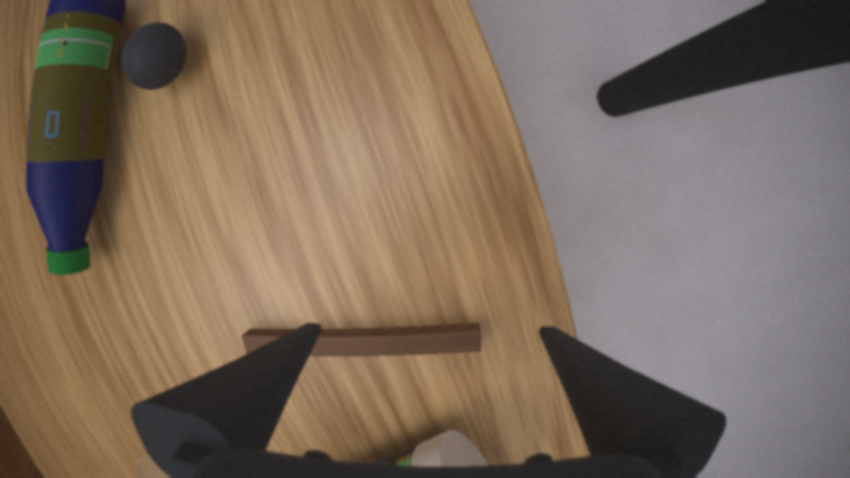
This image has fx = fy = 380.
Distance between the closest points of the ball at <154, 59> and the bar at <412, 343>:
0.129 m
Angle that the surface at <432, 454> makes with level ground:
88°
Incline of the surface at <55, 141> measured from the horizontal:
44°
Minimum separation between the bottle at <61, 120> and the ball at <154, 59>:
0.024 m
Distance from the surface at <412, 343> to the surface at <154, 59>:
0.175 m
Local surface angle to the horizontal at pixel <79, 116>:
74°
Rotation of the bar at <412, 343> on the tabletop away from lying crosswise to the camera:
5°
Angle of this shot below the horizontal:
79°
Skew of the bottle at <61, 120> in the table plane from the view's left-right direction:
83°
